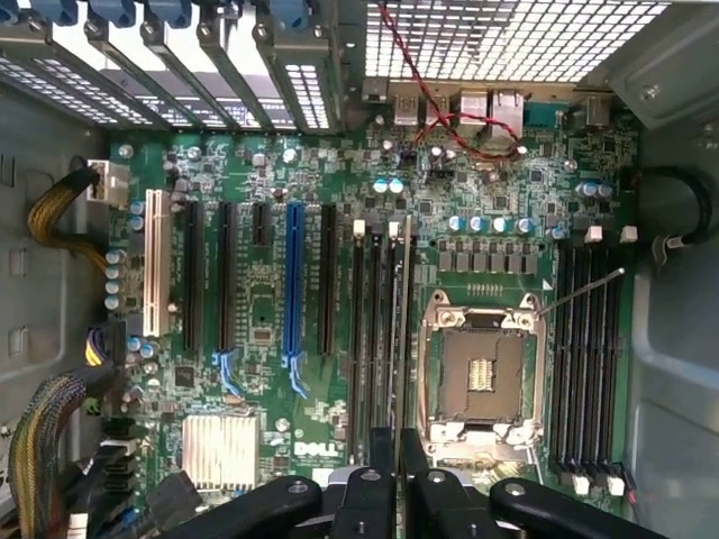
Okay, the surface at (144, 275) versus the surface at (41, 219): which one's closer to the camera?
surface at (41, 219)
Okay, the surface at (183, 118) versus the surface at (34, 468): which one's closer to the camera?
surface at (34, 468)
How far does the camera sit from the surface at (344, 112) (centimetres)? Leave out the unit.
25.3
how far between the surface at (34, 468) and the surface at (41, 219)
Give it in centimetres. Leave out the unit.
11.1
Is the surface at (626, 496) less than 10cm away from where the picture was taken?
No.
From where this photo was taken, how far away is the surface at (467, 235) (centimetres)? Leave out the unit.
27.0
